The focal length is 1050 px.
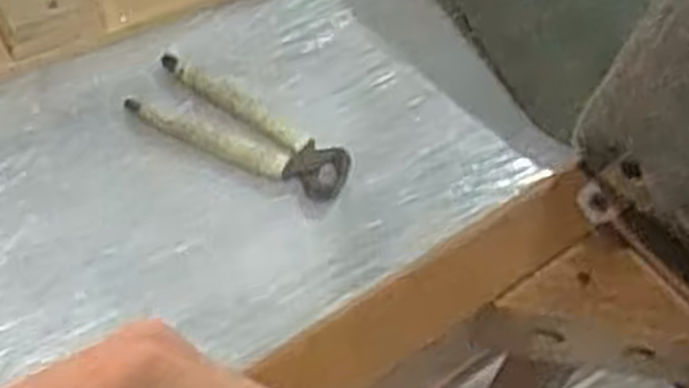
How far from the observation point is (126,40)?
36.69 inches

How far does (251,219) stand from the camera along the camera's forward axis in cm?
86.3

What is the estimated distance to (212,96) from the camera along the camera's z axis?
89.9cm

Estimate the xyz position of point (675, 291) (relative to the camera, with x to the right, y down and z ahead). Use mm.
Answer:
(120, 35, 402)

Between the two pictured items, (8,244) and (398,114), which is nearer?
(8,244)

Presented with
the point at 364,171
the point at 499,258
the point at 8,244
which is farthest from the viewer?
the point at 364,171

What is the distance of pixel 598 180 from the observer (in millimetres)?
417

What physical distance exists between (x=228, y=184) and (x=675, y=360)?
51.4 centimetres

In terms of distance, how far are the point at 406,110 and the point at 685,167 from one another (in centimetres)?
58.1

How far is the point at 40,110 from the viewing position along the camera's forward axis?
2.914 feet

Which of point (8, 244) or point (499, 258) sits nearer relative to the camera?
point (499, 258)

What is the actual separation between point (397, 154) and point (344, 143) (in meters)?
0.047

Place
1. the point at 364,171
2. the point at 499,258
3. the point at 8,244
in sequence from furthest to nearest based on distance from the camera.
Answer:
the point at 364,171 → the point at 8,244 → the point at 499,258

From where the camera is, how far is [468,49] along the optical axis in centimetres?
97.4

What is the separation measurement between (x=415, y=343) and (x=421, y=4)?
0.669 m

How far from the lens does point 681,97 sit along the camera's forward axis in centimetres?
35.9

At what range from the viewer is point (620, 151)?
0.403 meters

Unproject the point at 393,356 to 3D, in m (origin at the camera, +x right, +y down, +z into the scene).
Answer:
(0.016, 0.056, 0.370)

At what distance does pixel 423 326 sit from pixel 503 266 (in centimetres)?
4.0

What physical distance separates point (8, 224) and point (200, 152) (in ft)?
0.555

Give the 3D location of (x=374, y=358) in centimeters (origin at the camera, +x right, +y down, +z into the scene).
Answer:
(1.0, 5.6, 36.8)

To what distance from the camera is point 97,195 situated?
0.855 metres
